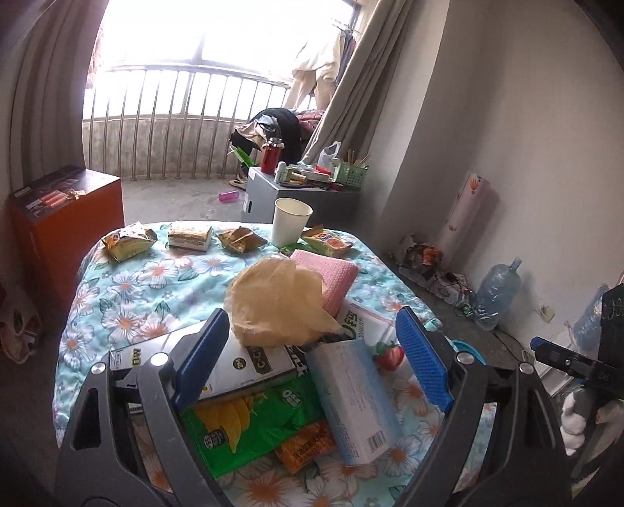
Pixel [314, 71] has a depth from the camera of 6 ft.
Along the camera's viewing axis, pixel [387, 144] is 4 ft out.
Between pixel [185, 78] and pixel [413, 425], the one that lies farther from the camera is pixel [185, 78].
The range from the camera to pixel [455, 201] is 5 ft.
